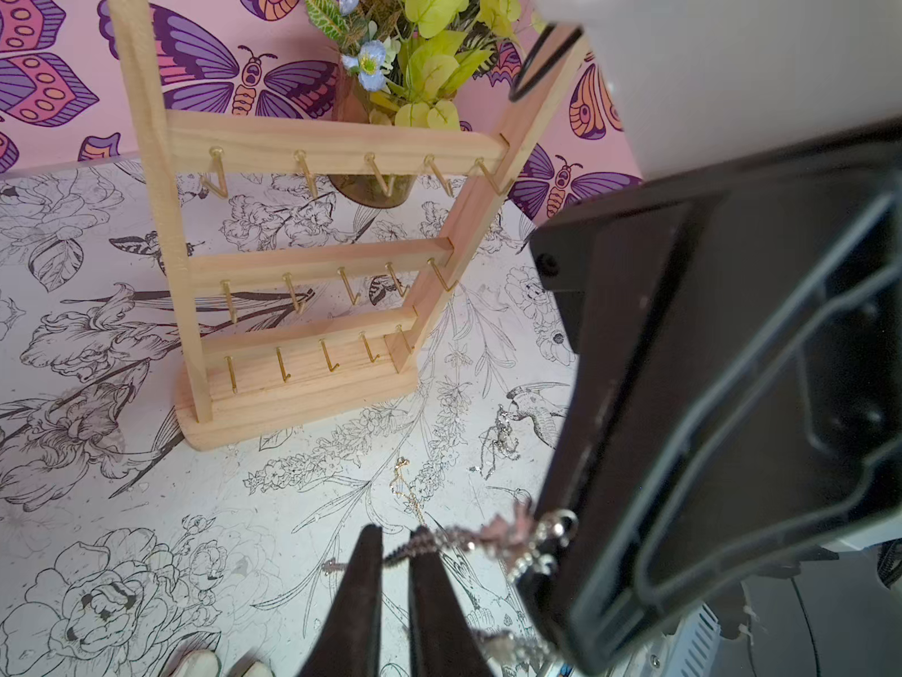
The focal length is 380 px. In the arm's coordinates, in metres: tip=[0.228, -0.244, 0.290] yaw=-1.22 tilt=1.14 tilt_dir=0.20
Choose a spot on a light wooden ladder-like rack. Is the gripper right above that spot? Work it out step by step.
Light wooden ladder-like rack: at (264, 382)
Going straight down, the gripper lands at: (294, 609)
Gap right in the picture ≈ -0.057 m
Gap up in the picture ≈ 0.145 m
Picture right, in the arm's axes = (cos(yaw), sin(yaw)) = (cos(-1.22), sin(-1.22)) = (0.344, -0.939)
Picture up, in the arm's axes = (-sin(yaw), cos(yaw)) = (0.939, 0.344)
Move = gap right × picture right + gap up × picture up = -0.057 × (0.344, -0.939) + 0.145 × (0.939, 0.344) = (0.117, 0.103) m
New position = tip + move = (0.228, -0.244) + (0.117, 0.103) = (0.345, -0.141) m
Length of the move = √(0.117² + 0.103²) = 0.156 m
Lined up (within 0.02 m)? 0.156 ≥ 0.02, so no
